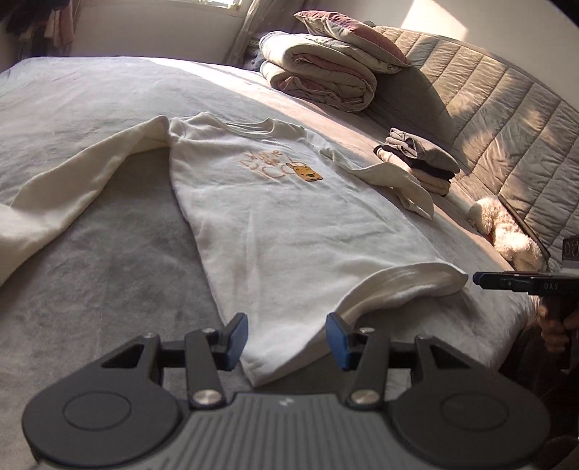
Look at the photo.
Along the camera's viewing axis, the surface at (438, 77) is 36.3 in out.
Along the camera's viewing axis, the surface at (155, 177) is 11.1 in out.
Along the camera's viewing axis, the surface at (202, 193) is 11.3 in out.
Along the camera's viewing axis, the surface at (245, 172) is 14.0 in out.
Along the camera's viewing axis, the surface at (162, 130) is 11.9 in out.
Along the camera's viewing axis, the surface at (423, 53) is 38.3 in out.
